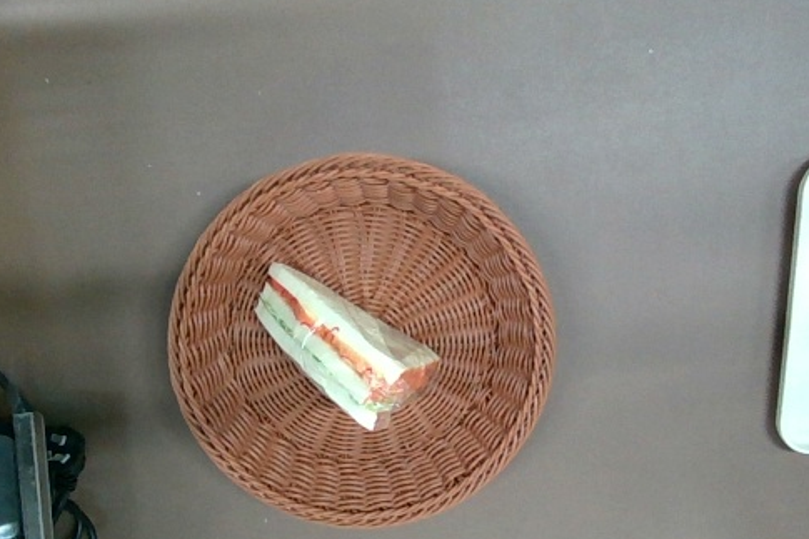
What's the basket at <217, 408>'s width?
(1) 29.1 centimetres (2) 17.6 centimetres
1
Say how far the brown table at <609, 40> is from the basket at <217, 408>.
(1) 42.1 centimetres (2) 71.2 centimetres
1
